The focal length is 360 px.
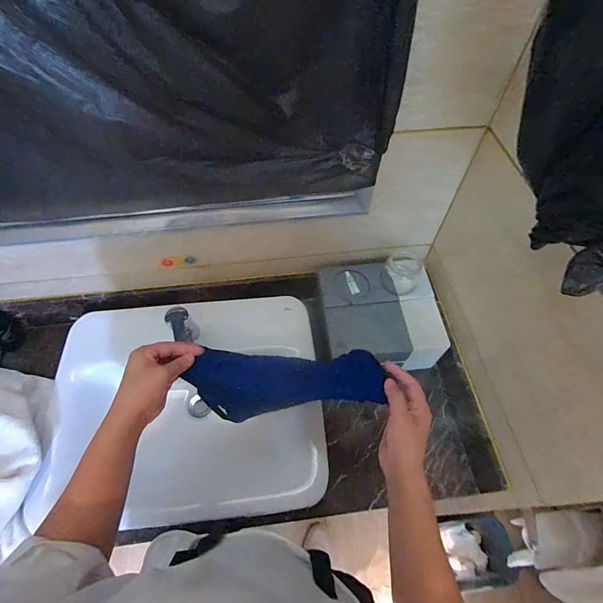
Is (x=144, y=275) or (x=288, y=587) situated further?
(x=144, y=275)

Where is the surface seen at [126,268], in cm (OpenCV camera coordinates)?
(-38.4, -7.4, 78.8)

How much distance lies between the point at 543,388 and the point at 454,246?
0.339m

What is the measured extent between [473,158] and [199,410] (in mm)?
773

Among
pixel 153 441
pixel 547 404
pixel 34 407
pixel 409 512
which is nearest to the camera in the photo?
pixel 409 512

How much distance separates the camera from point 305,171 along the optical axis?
59.4 cm

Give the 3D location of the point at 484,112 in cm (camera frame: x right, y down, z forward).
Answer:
(29.4, -30.4, 57.6)

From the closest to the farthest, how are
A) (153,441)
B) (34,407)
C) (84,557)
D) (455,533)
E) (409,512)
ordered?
(84,557), (409,512), (34,407), (153,441), (455,533)

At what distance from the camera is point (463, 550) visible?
3.703 feet

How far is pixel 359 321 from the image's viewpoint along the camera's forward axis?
31.42 inches

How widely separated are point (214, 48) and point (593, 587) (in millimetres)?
1151

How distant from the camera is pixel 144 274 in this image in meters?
0.806

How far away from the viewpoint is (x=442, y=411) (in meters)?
0.814

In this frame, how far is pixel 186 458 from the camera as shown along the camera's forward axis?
0.766 metres

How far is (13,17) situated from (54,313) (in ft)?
2.076

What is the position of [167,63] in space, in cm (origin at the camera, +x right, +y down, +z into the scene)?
(-16.8, -29.8, 45.0)

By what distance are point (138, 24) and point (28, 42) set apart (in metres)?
0.123

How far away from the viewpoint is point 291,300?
2.707 ft

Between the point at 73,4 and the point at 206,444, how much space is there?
744 mm

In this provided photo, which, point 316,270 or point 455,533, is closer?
point 316,270

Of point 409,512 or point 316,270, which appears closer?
point 409,512

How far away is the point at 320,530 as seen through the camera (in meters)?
1.247

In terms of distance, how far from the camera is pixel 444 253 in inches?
31.69
